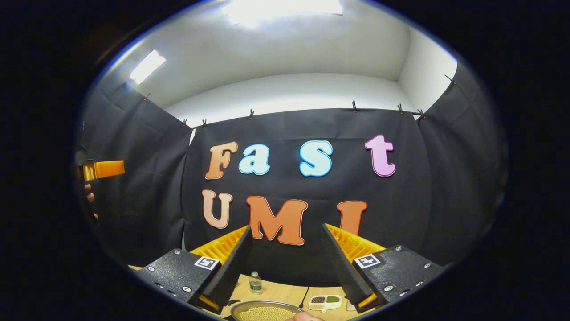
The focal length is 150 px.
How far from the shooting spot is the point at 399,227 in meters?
0.450

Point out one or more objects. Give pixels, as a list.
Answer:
- table (276, 292)
